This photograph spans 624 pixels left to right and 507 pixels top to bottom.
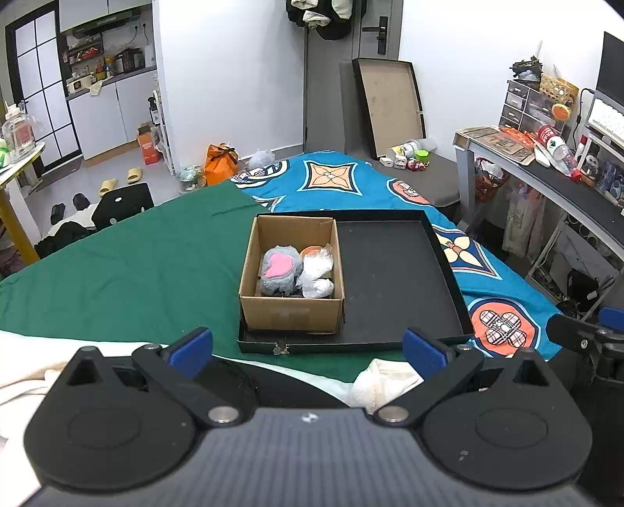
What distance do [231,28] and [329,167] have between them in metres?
1.172

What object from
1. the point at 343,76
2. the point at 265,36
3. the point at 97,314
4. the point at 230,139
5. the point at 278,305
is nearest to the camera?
the point at 278,305

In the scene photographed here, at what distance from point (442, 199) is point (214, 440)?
36.19 inches

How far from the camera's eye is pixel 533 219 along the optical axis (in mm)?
725

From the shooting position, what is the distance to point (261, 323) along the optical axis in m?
0.431

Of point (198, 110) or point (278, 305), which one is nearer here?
point (278, 305)

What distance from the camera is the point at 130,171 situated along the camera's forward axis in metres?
1.755

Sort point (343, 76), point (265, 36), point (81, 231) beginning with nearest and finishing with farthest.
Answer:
1. point (343, 76)
2. point (81, 231)
3. point (265, 36)

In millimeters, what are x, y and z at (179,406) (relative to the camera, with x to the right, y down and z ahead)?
(-30, 35, 57)

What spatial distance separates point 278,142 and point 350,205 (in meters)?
1.347

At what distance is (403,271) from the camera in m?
0.569

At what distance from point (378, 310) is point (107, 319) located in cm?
53.6

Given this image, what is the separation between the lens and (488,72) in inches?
29.16

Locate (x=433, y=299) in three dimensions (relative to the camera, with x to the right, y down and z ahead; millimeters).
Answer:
(242, 76, 520)

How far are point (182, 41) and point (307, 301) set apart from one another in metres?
1.590

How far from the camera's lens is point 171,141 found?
155.9 centimetres

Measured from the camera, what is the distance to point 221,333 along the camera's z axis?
469 mm

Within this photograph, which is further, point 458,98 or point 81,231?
point 81,231

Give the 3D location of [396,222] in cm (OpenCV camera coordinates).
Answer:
(21.1, -9.1, 67.5)

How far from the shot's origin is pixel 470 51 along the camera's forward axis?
754mm

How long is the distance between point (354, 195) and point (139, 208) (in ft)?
3.298

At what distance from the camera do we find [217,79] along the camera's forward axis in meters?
1.388

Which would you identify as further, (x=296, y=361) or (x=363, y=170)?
(x=363, y=170)
